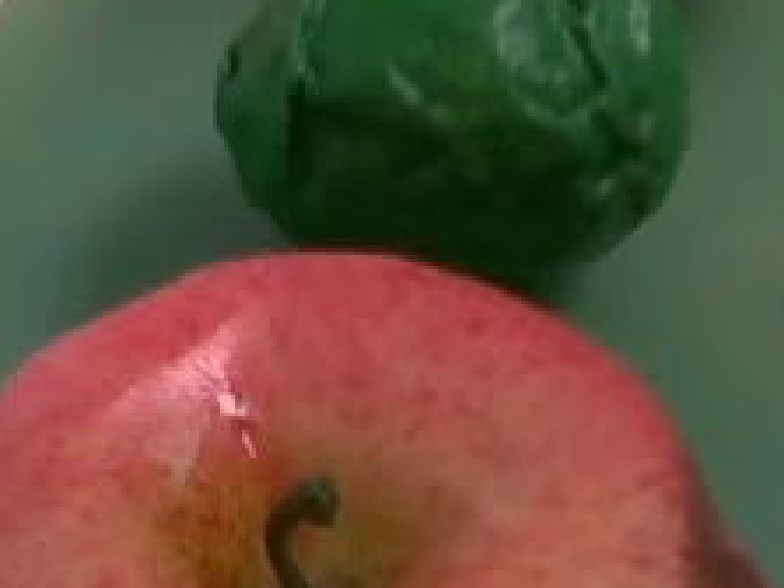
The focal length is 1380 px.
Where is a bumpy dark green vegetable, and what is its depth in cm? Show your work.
Position in the image: (460, 96)
Edges: (223, 70), (689, 125)
Size in the image = √((689 − 223)² + (125 − 70)²) = 469 px
Real size ≈ 6.6 cm
Distance from the camera = focal length × real size ÷ size in the image = 1380 × 6.6 ÷ 469 = 19.4 cm
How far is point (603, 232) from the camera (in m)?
0.19
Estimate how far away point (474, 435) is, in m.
0.11
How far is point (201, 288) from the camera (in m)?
0.12
